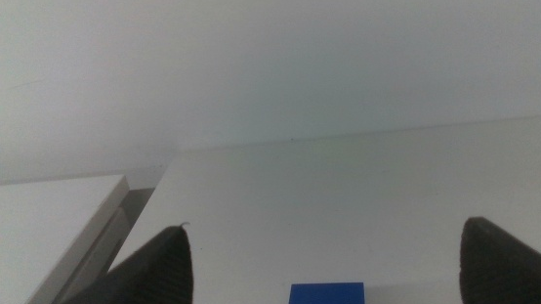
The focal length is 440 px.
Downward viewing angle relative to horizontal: 26 deg
